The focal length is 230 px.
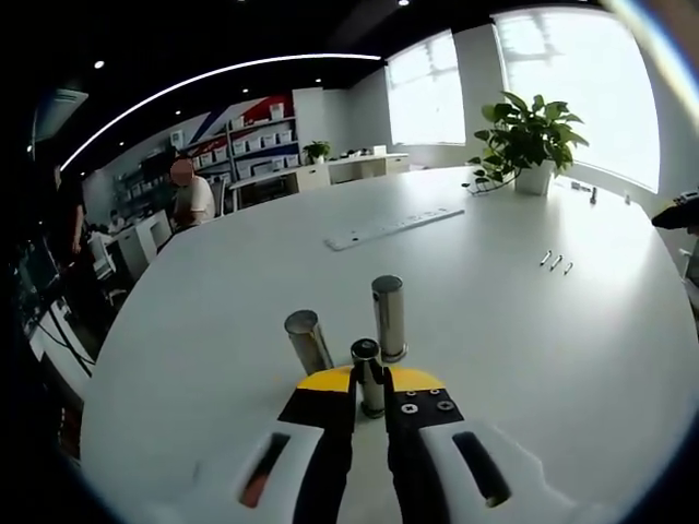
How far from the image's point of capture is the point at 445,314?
200mm

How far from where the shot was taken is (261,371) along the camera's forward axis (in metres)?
0.161

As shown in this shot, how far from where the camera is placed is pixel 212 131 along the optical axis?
12.220ft

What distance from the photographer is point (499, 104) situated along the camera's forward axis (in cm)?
51.5

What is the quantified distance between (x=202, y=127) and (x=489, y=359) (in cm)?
600.8

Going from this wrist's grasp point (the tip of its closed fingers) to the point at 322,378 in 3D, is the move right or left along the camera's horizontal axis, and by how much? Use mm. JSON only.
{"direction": "left", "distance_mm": 22}

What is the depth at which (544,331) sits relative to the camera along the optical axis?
156 mm

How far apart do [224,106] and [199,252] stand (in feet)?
18.271

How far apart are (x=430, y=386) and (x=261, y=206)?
808 millimetres

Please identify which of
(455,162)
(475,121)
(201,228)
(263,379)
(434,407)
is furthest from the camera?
(455,162)

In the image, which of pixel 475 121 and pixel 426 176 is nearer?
pixel 426 176

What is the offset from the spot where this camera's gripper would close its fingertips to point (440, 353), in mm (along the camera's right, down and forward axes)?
(56, 9, 48)

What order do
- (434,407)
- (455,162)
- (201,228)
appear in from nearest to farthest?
(434,407), (201,228), (455,162)

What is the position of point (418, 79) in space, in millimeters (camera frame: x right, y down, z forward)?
(869, -2986, 2721)

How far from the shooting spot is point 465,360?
0.152 m

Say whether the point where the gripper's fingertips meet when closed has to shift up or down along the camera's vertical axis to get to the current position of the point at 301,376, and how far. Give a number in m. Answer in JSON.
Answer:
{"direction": "down", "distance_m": 0.025}

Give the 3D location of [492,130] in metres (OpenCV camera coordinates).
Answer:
(0.398, -0.423, 0.550)

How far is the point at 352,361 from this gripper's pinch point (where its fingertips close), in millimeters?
55

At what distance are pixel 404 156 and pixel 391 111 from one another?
4.619 feet

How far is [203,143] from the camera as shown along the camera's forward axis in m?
3.635

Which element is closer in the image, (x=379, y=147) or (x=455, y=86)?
(x=455, y=86)

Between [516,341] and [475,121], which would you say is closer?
[516,341]

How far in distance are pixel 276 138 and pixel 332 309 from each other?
5.302m

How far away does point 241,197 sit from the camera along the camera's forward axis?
3.793 meters

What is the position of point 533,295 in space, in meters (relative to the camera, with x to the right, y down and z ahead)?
(0.183, 0.032, 0.200)

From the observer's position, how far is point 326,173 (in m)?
2.685

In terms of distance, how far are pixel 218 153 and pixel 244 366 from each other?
17.632 ft
